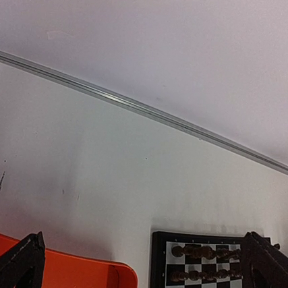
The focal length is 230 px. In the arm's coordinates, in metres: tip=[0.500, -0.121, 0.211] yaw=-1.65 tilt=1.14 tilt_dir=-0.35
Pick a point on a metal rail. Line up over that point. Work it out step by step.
Metal rail: pixel (135, 106)
Where the gripper would land: (60, 261)
Offset right in the image ~ 0.098 m
Offset up in the image ~ 0.287 m
Image right, in the arm's axes = (cos(yaw), sin(yaw)) = (cos(-1.65), sin(-1.65)) = (-0.079, -0.997)
Image up, in the arm's axes = (-sin(yaw), cos(yaw)) = (0.997, -0.079)
Move = offset right * image right + offset up * image up = 0.098 * (-0.079, -0.997) + 0.287 * (0.997, -0.079) = (0.278, -0.120) m
New position = tip + move = (0.500, -0.121) + (0.278, -0.120) = (0.778, -0.241) m
Length of the move = sqrt(0.278**2 + (-0.120)**2) = 0.303 m
Lined up before the move (within 0.02 m)? 0.303 >= 0.02, so no
